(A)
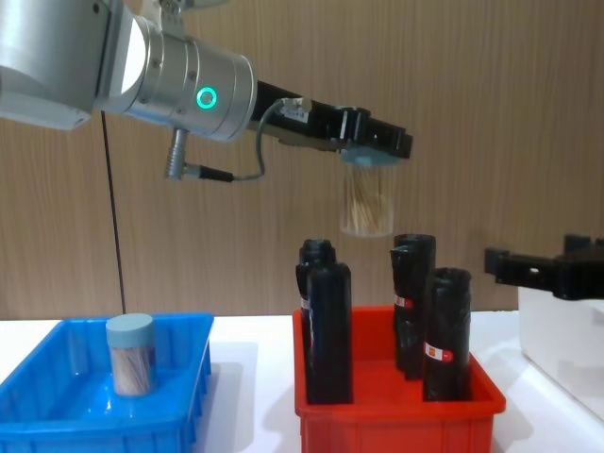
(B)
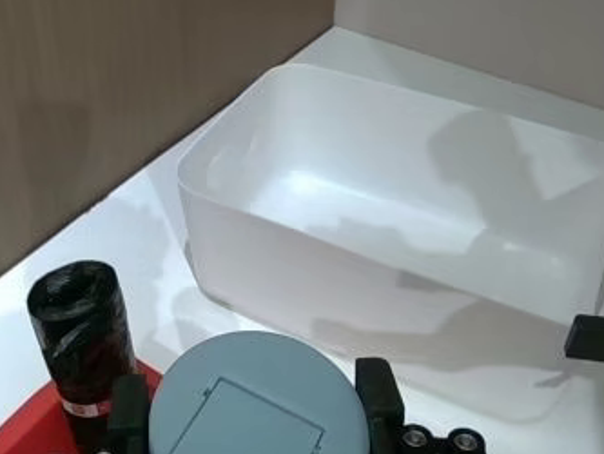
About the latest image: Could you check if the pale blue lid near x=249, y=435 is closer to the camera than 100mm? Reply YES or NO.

NO

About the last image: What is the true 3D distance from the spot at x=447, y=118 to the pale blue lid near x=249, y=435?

approx 465mm

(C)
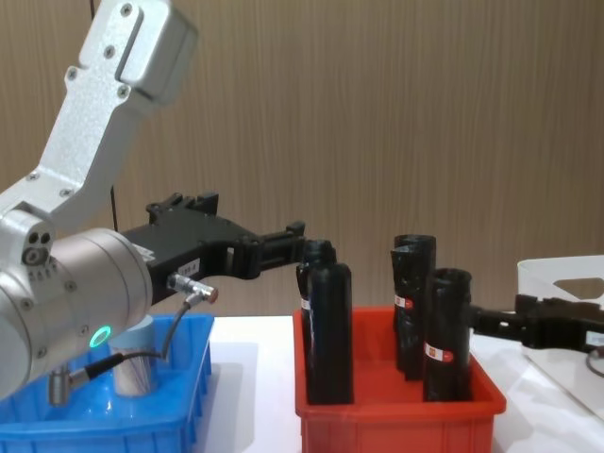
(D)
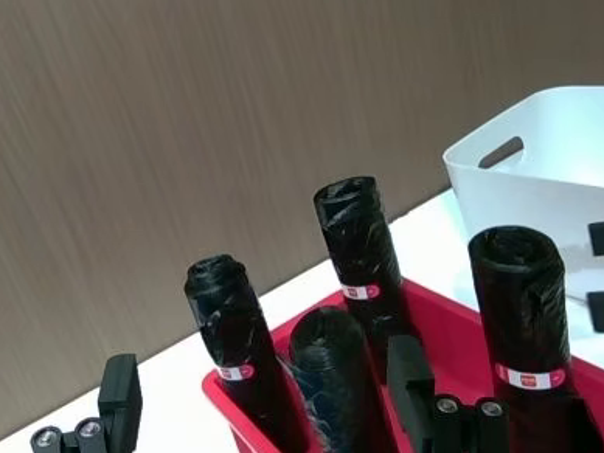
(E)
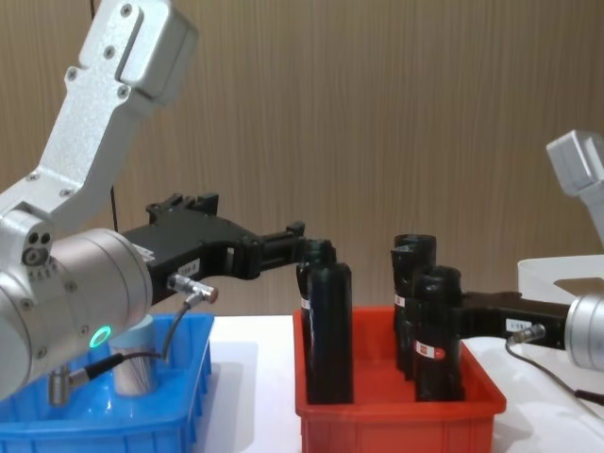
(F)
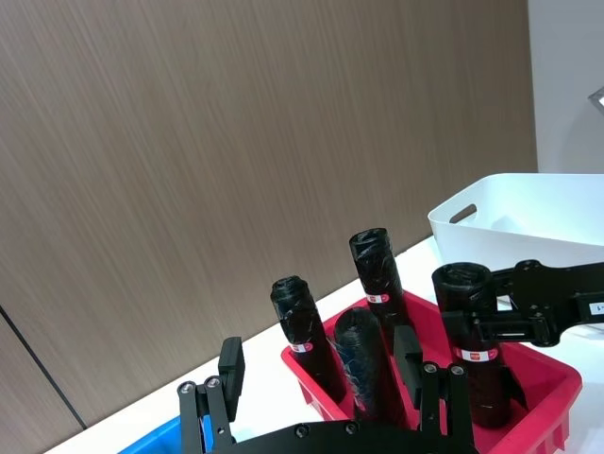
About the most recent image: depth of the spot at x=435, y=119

695mm.

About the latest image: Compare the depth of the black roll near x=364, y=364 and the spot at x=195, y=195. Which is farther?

My answer is the spot at x=195, y=195.

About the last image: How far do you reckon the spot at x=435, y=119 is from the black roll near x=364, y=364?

roughly 547mm

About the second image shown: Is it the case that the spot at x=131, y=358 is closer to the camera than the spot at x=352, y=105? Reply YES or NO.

YES

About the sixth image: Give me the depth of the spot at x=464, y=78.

It's roughly 708mm from the lens.

